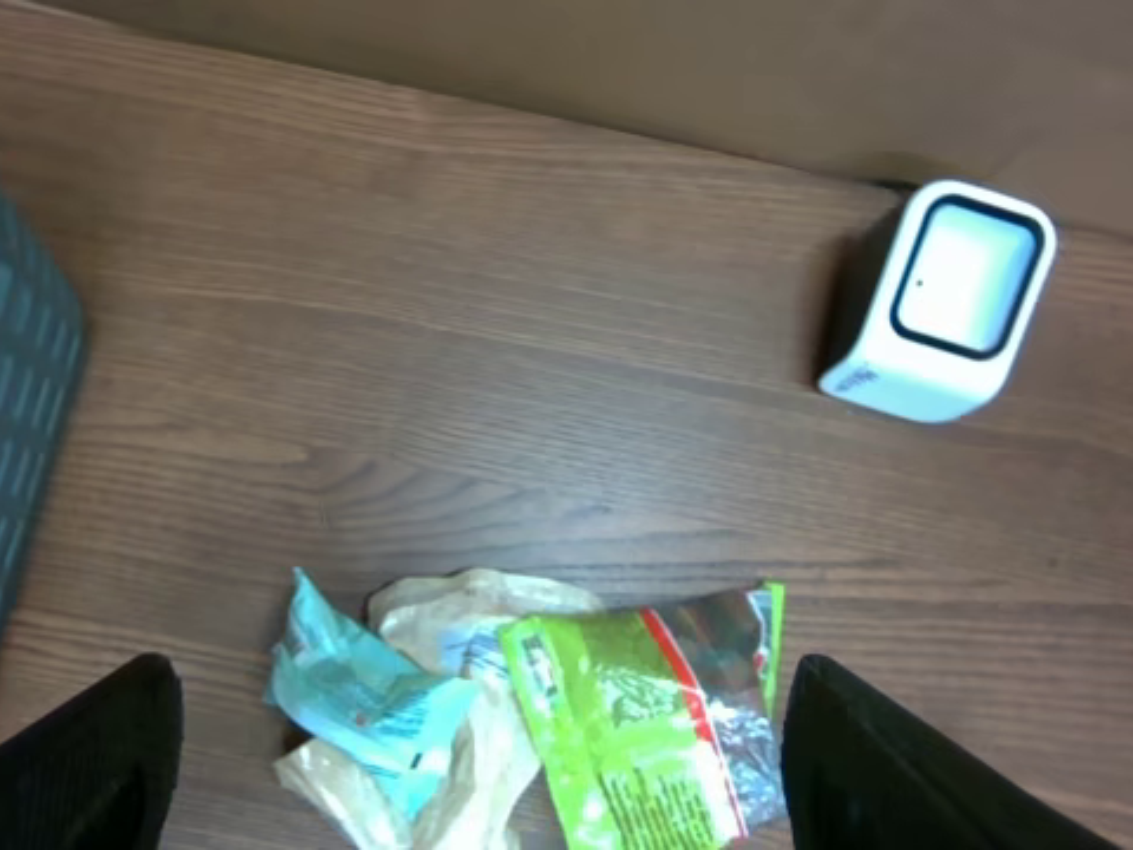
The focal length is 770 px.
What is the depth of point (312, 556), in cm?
45.3
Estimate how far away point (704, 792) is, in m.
0.39
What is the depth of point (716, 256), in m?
0.51
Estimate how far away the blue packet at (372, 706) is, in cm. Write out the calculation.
Real size ≈ 10.4 cm
Edge pixels: (278, 645), (450, 757)
Apparent size = √((450 − 278)² + (757 − 645)²) = 205 px
Distance = focal length × real size ÷ apparent size = 770 × 10.4 ÷ 205 = 39.1 cm
